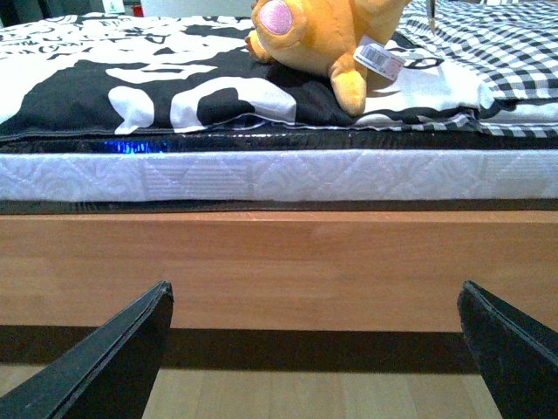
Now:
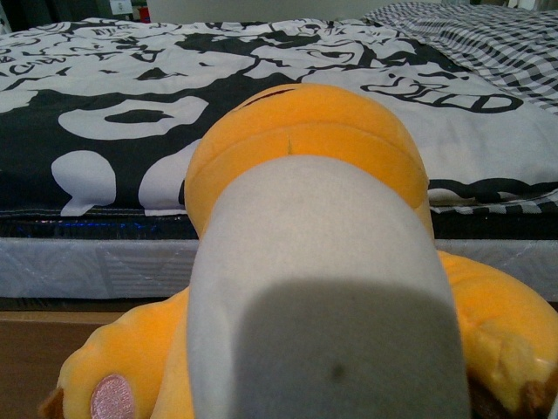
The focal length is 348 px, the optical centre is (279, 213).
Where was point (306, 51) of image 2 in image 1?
hidden
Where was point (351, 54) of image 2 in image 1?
hidden
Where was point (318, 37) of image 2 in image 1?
hidden
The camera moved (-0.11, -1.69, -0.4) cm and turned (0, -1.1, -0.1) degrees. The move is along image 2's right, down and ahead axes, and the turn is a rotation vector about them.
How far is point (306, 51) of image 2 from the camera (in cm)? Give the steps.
In image 1: hidden, so can't triangulate
Depth: about 56.4 cm
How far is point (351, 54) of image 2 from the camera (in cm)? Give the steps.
In image 1: hidden, so can't triangulate
Depth: about 52.9 cm
